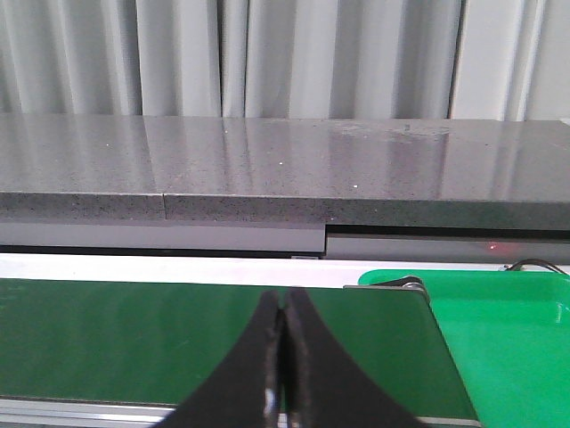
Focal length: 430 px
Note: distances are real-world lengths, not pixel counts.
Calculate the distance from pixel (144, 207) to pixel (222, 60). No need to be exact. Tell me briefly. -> ~493 mm
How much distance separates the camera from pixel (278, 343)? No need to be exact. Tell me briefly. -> 85 mm, roughly.
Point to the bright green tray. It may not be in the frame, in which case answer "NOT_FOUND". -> (508, 331)
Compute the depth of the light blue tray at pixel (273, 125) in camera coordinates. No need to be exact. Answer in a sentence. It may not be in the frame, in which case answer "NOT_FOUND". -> NOT_FOUND
